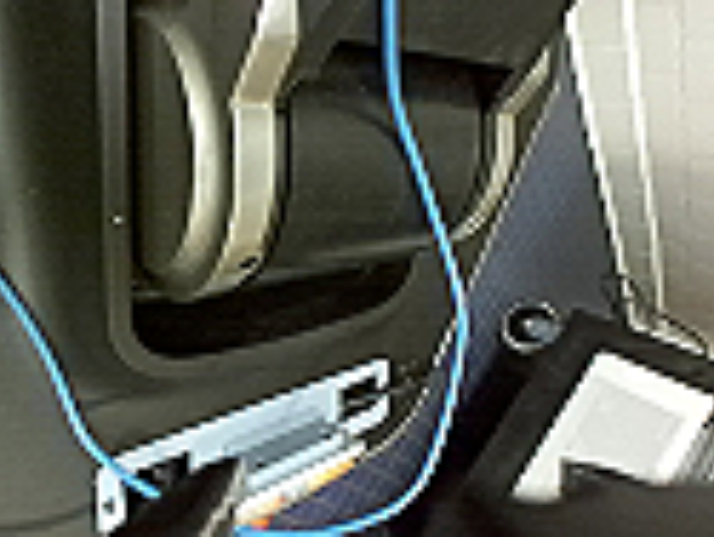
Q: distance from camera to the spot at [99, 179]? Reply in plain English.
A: From the lens, the spot at [99, 179] is about 7.5 inches away.
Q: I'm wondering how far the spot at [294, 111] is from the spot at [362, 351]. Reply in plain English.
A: The distance of the spot at [362, 351] from the spot at [294, 111] is about 8.9 inches.
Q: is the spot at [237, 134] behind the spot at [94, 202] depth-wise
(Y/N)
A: N
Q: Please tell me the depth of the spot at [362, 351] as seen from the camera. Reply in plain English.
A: The distance between the lens and the spot at [362, 351] is 14.5 inches.
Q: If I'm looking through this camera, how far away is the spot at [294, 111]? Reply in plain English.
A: The distance between the lens and the spot at [294, 111] is 6.8 inches.
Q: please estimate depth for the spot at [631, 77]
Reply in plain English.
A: From where the picture was taken, the spot at [631, 77] is about 46.2 inches away.
